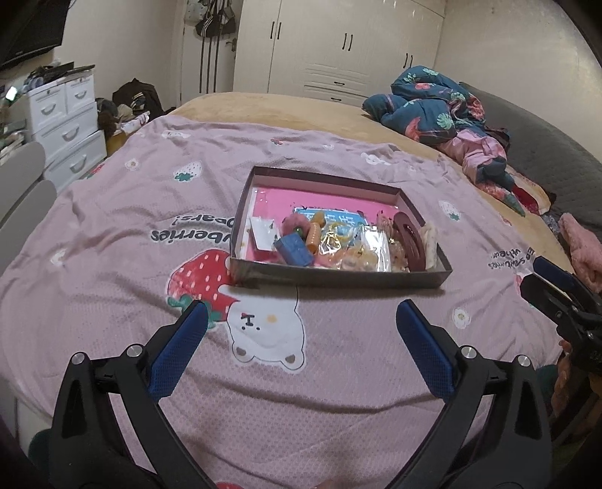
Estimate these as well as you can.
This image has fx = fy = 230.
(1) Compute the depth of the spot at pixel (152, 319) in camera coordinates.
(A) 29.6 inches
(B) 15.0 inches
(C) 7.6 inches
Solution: (C) 7.6 inches
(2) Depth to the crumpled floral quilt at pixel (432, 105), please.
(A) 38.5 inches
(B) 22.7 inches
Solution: (A) 38.5 inches
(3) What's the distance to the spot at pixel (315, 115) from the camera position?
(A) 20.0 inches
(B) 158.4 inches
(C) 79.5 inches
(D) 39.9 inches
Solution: (D) 39.9 inches
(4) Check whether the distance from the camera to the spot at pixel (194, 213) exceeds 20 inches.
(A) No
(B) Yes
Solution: (A) No
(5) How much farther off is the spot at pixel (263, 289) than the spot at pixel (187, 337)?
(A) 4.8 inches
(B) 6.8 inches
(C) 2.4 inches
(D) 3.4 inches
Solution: (B) 6.8 inches
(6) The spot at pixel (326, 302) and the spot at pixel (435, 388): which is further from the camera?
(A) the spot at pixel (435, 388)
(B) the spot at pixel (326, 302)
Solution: (B) the spot at pixel (326, 302)
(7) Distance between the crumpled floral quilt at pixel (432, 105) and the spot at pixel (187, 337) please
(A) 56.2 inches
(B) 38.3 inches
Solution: (A) 56.2 inches
